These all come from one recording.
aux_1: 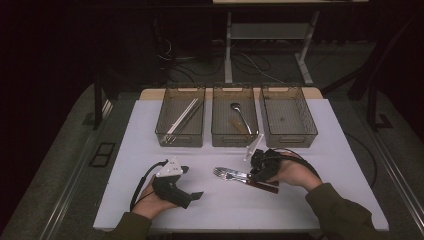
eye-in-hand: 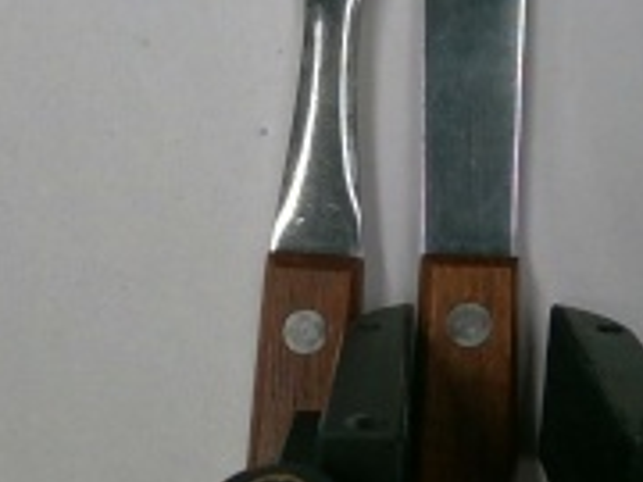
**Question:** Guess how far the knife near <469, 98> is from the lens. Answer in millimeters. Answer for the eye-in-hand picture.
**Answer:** The knife near <469, 98> appears at a camera distance of 109 millimeters.

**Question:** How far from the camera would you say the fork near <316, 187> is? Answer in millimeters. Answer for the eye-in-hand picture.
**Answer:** The distance between the lens and the fork near <316, 187> is 113 millimeters.

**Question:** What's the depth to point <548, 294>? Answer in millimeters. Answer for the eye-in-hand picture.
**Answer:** The range from the camera to point <548, 294> is 108 millimeters.

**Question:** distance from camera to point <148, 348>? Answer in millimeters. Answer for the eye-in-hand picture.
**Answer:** The distance between the camera and point <148, 348> comes out to 114 millimeters.

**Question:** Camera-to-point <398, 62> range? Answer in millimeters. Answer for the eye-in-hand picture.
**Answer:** Seen from the camera, point <398, 62> lies at a depth of 114 millimeters.

